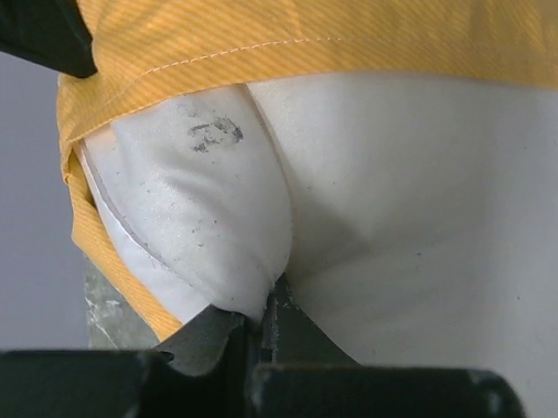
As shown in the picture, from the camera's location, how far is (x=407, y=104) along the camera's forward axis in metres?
0.136

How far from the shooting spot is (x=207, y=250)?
0.368ft

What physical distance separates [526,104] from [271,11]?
0.099 m

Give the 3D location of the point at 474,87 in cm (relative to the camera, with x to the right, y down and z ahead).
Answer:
(6.6, -4.1, 14.7)

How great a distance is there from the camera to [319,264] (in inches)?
5.42

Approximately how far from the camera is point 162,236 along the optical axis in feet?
0.388

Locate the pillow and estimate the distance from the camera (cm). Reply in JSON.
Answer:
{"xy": [427, 236], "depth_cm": 14.5}

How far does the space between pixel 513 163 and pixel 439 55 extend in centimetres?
5.0

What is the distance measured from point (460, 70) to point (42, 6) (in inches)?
5.98

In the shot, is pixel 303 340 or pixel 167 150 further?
pixel 167 150

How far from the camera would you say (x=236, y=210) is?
0.118 metres

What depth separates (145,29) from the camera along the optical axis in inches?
5.15

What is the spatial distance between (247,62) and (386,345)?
0.326 ft

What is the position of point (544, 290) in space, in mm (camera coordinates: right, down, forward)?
(99, 31, 158)

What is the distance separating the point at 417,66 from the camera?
135mm

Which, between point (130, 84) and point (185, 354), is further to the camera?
point (130, 84)

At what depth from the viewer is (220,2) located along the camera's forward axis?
4.94 inches

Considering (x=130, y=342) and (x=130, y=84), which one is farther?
(x=130, y=342)
